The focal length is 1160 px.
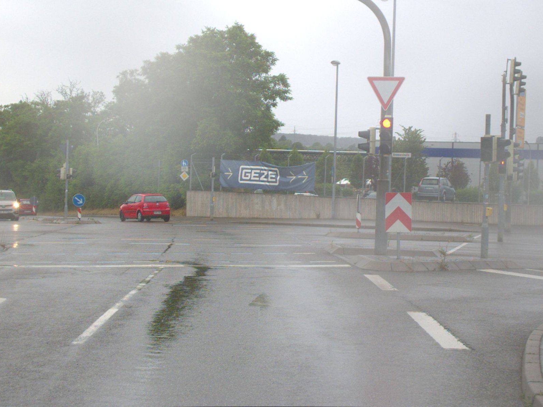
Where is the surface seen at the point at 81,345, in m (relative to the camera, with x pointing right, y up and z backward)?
(-1.77, -1.31, -10.80)

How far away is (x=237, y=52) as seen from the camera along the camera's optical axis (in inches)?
2729

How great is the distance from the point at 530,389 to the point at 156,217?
5066cm

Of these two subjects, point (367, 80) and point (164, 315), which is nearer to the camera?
point (164, 315)

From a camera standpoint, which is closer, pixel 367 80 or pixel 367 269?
pixel 367 269

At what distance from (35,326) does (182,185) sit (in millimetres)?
58852

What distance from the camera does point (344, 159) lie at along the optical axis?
25.7 metres

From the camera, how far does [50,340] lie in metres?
11.1

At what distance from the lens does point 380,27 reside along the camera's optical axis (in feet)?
82.8

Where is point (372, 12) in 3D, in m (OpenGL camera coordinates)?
(2.21, 4.13, -25.35)

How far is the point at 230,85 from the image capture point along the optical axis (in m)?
67.9

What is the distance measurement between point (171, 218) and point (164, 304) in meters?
44.6

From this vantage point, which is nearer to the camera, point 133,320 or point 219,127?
point 133,320

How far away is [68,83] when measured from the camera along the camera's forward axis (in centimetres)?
2526

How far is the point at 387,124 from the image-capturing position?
21943mm

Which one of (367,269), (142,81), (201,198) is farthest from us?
(142,81)

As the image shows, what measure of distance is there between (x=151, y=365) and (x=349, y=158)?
503 inches

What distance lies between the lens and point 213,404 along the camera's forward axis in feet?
26.6

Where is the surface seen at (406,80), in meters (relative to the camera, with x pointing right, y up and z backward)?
(2.94, 2.67, -25.42)

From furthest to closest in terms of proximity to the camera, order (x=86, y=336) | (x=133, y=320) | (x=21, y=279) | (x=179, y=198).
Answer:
(x=179, y=198) > (x=21, y=279) > (x=133, y=320) > (x=86, y=336)

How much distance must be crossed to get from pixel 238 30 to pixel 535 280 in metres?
47.8

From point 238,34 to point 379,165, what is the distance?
148ft

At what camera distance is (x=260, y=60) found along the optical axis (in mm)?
70992
